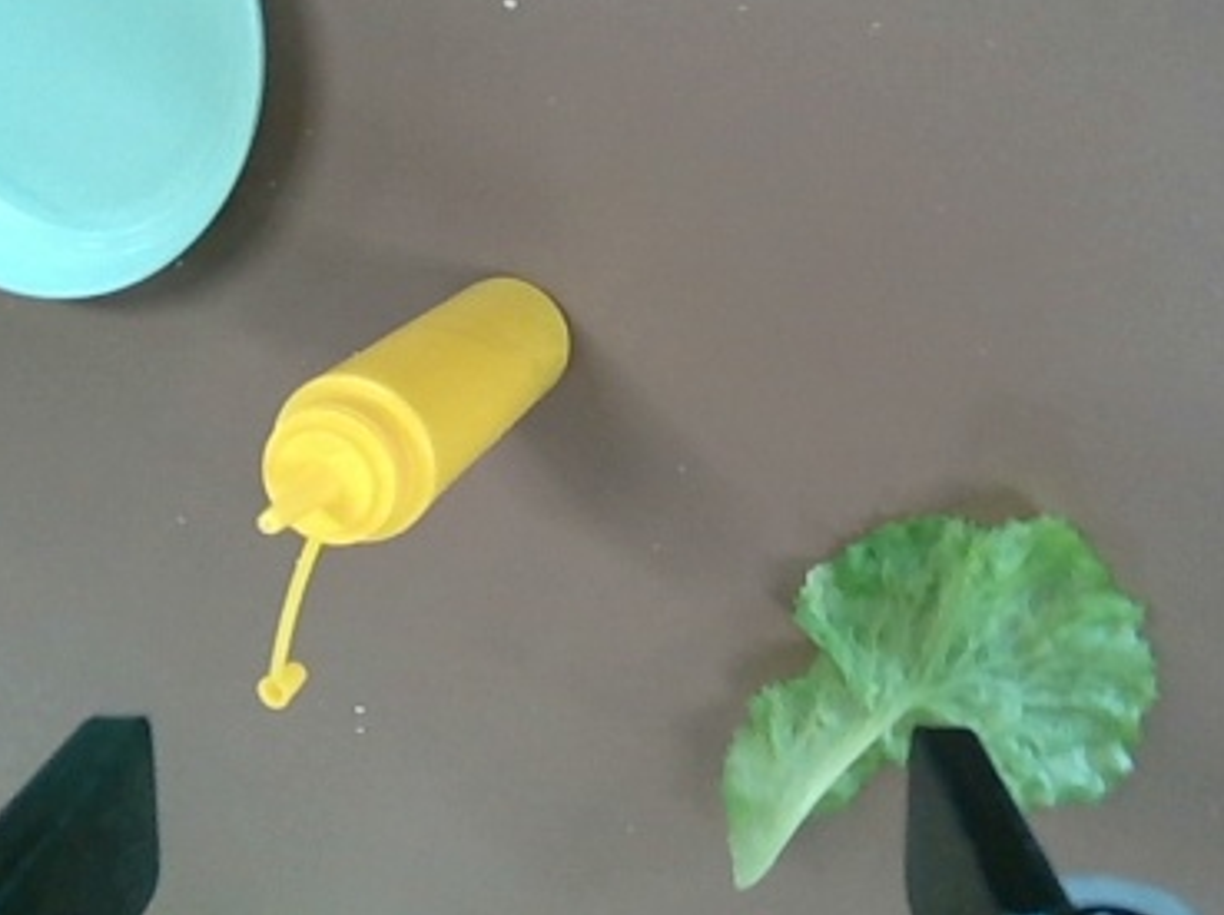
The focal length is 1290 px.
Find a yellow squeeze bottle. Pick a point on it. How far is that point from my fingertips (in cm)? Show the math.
Where the fingertips would meet: pixel (545, 755), depth ≈ 16.4 cm
Yellow squeeze bottle: pixel (389, 429), depth ≈ 33.4 cm
Forward = object depth − fingertip depth = 33.4 − 16.4 = 17.0 cm
Right of the fingertips ≈ -5.2 cm
Down from the fingertips ≈ -2.3 cm
Total distance = √(forward² + right² + down²) = √(17.0² + (-5.2)² + (-2.3)²) = 17.9 cm
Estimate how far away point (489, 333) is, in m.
0.412
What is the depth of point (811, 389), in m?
0.449
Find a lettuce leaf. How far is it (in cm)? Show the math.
Pixel: (1000, 631)
Opposite edges: (743, 724), (1142, 622)
Size in pixels = √((1142 − 743)² + (724 − 622)²) = 412 px
Physical size ≈ 14.2 cm
Depth = focal length × physical size ÷ size in pixels = 1290 × 14.2 ÷ 412 = 44.5 cm
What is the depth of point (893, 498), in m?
0.450
